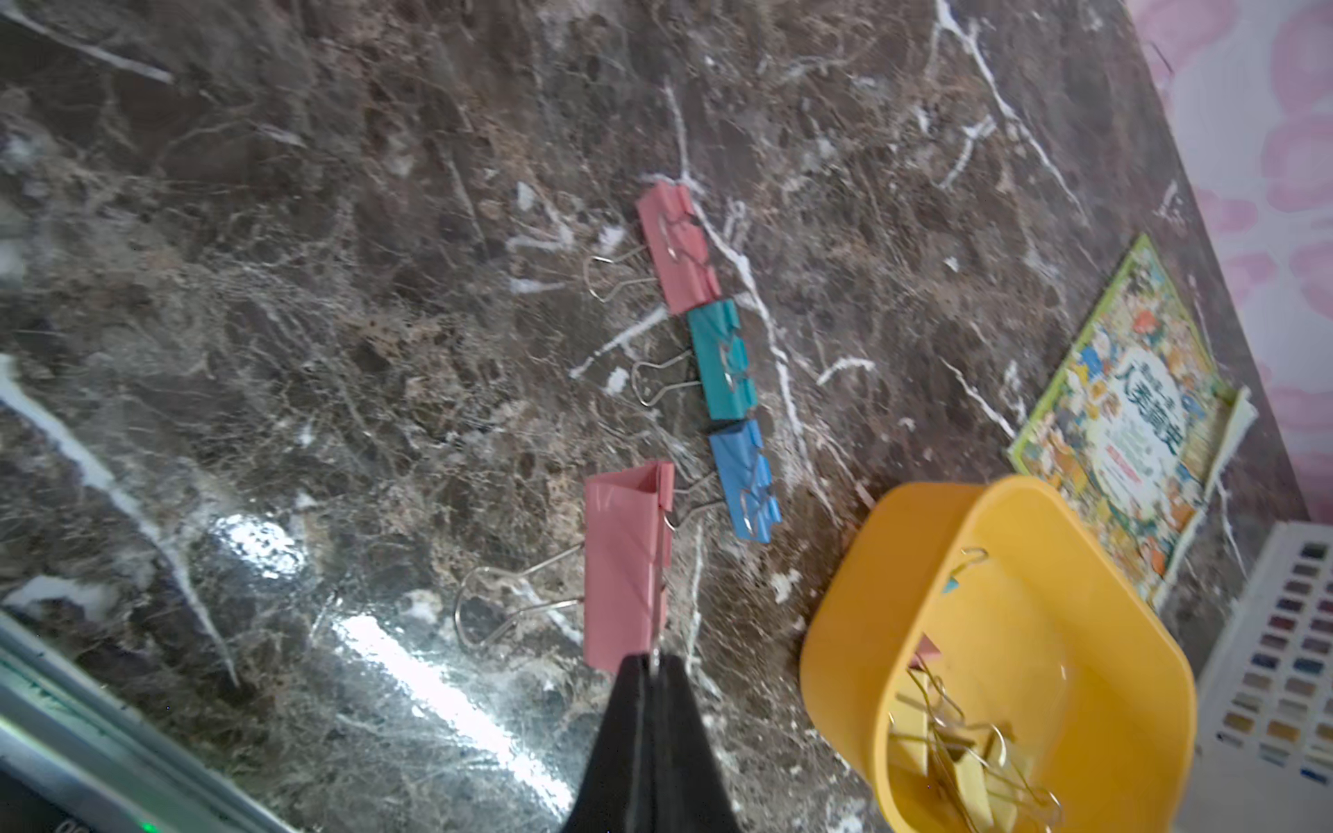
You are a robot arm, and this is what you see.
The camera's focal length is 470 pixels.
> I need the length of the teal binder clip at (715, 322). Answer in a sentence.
Based on the photo, the length of the teal binder clip at (715, 322) is estimated at 5 centimetres.
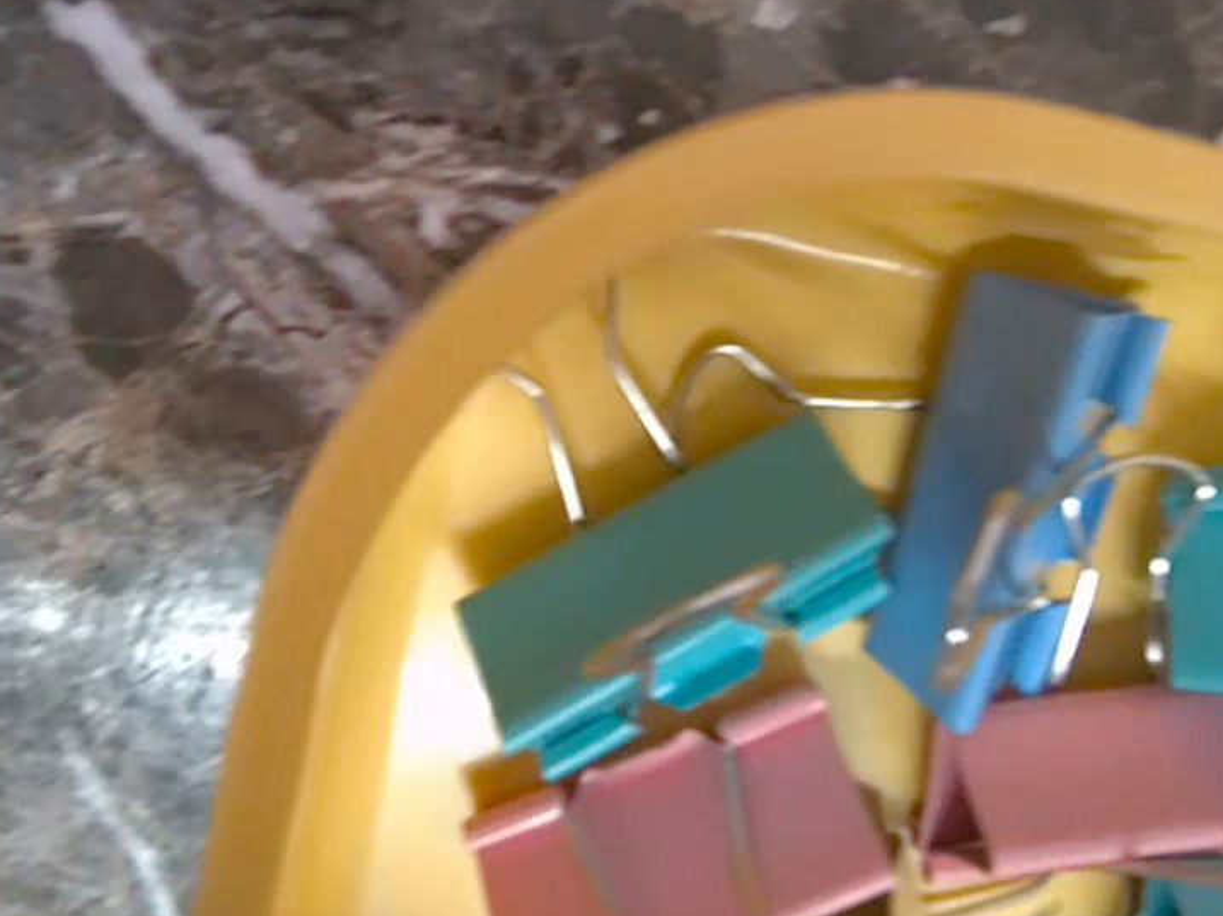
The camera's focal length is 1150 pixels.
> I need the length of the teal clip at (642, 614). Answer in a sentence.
Based on the photo, the length of the teal clip at (642, 614) is estimated at 5 centimetres.
